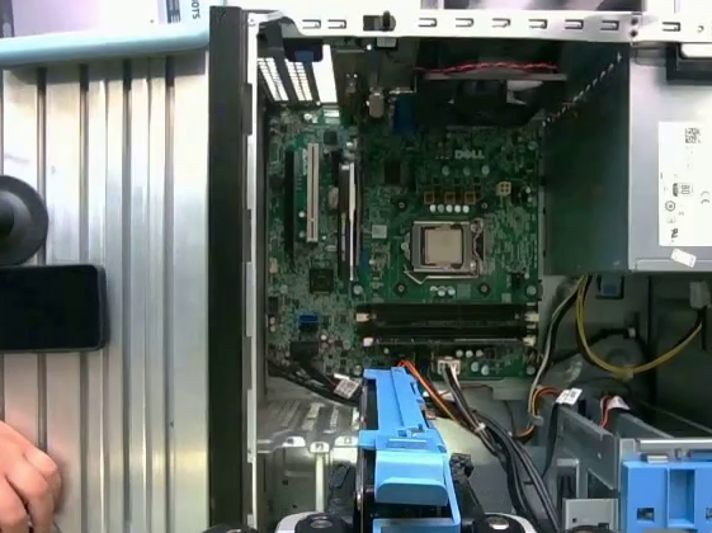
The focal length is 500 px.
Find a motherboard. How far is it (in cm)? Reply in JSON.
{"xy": [404, 250], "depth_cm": 45.1}
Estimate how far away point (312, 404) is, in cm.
43.3
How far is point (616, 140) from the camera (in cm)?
32.9
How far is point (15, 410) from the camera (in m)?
0.465
